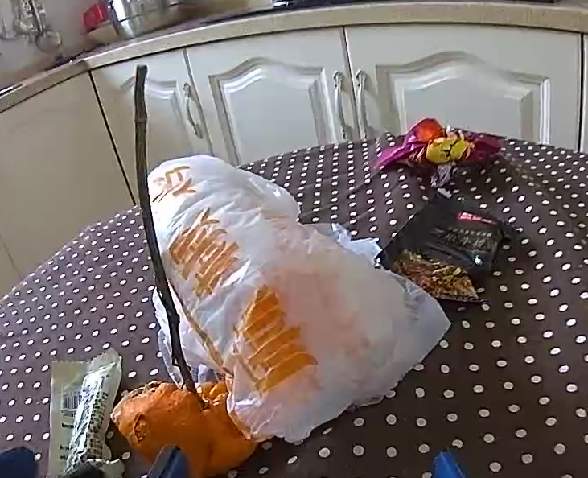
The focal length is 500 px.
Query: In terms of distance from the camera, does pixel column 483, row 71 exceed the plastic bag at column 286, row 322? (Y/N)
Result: Y.
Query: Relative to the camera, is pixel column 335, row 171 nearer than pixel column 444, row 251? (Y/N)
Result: N.
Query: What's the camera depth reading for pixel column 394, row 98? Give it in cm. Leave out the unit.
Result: 85.2
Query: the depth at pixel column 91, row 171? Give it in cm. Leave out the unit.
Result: 136.0
